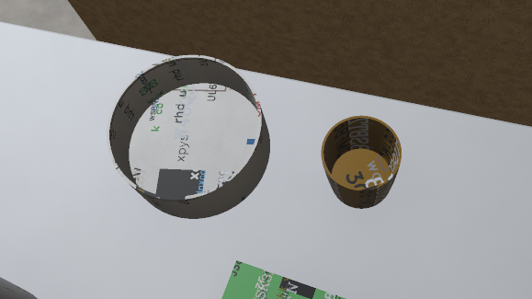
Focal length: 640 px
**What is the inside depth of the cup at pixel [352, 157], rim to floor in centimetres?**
4.2

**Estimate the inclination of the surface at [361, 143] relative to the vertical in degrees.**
5

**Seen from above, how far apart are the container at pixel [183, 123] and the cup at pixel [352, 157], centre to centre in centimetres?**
10.9

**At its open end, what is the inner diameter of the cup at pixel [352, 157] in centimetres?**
4.3

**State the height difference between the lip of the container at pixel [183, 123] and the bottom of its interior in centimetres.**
3.5

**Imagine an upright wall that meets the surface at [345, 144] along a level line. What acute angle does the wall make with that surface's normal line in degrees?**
85

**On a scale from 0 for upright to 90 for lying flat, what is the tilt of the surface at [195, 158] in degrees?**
90

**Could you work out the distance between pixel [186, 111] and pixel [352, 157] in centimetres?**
11.6

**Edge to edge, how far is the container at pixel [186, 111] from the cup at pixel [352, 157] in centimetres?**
3.9

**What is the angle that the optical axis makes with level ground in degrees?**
67

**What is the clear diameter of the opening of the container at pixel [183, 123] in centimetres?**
9.2

